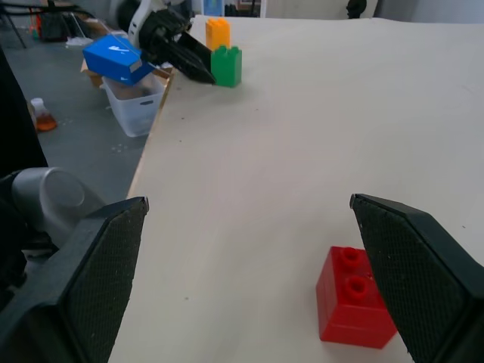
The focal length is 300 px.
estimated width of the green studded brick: 36 mm.
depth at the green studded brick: 351 mm.
